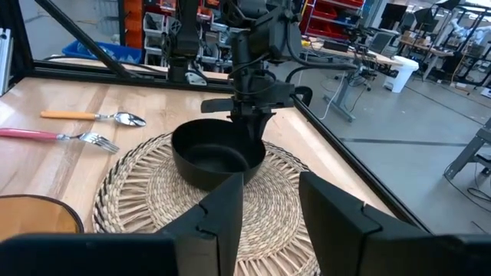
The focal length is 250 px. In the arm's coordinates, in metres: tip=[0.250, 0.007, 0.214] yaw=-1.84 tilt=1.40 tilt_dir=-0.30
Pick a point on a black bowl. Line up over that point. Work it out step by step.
Black bowl: pixel (217, 156)
Going straight down, the gripper lands: below the image
Offset right in the image: about -0.033 m
Offset up in the image: about 0.317 m
Image right, in the arm's axes = (cos(yaw), sin(yaw)) = (cos(-1.84), sin(-1.84)) = (-0.266, -0.964)
Image up, in the arm's axes = (-sin(yaw), cos(yaw)) = (0.964, -0.266)
Move = offset right * image right + offset up * image up = -0.033 * (-0.266, -0.964) + 0.317 * (0.964, -0.266) = (0.314, -0.053) m
New position = tip + move = (0.250, 0.007) + (0.314, -0.053) = (0.564, -0.046) m
Distance to move = sqrt(0.314^2 + (-0.053)^2) = 0.318 m
Lined up to begin with (within 0.02 m)? 0.318 >= 0.02, so no
